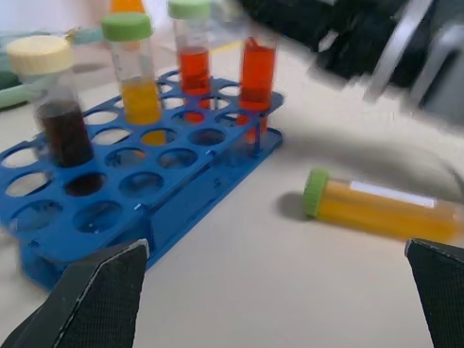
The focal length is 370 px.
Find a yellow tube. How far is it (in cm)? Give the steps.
Pixel: (376, 209)
Edge pixels: (386, 235), (397, 191)
Size in the image = sqrt((397 - 386)^2 + (235 - 191)^2) = 45 px
Real size ≈ 3.2 cm
Distance = focal length * real size / size in the image = 370 * 3.2 / 45 = 26.3 cm
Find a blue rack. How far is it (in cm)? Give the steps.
Pixel: (158, 190)
Edge pixels: (17, 237), (260, 119)
Size in the image = sqrt((260 - 17)^2 + (237 - 119)^2) = 270 px
Real size ≈ 19.3 cm
Distance = focal length * real size / size in the image = 370 * 19.3 / 270 = 26.4 cm
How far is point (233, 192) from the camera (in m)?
0.305
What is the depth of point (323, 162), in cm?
33.7
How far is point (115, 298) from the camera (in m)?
0.081
